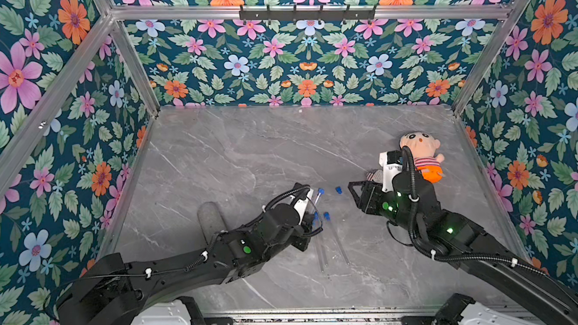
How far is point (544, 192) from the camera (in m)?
0.88
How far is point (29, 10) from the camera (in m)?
0.69
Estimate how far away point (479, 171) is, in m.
1.08
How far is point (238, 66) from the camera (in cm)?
112.5
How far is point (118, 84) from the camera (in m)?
1.05
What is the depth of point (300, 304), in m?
0.80
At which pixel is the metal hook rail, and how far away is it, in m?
(269, 15), 0.942 m
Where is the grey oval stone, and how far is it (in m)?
(211, 220), 0.910 m
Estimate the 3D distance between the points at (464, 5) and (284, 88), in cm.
63.2
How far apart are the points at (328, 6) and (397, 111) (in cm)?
50.2
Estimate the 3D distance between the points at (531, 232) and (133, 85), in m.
1.35
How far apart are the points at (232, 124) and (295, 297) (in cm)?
62.5
